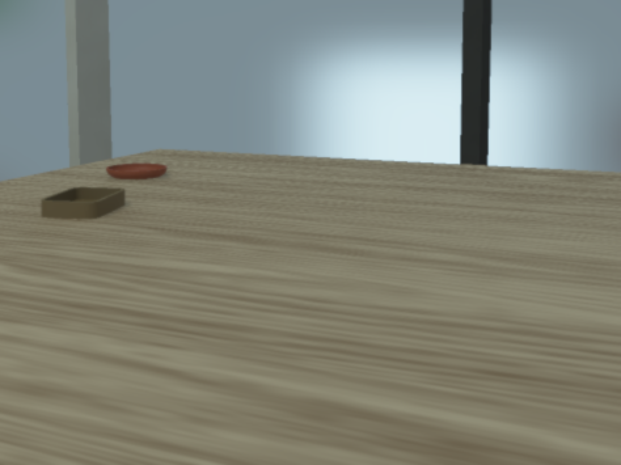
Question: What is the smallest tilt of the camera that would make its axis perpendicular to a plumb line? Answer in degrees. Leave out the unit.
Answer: 12

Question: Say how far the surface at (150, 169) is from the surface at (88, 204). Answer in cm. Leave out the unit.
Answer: 22.9

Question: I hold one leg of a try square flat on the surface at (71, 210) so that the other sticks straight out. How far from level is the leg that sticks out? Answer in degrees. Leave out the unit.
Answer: 0

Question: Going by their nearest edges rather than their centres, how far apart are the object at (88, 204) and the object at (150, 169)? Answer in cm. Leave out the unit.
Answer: 11.1

